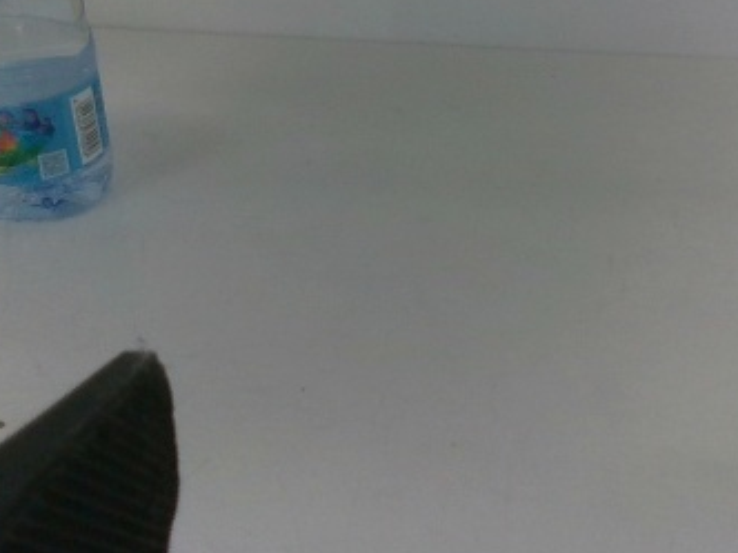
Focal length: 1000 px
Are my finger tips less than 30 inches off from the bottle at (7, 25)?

Yes.

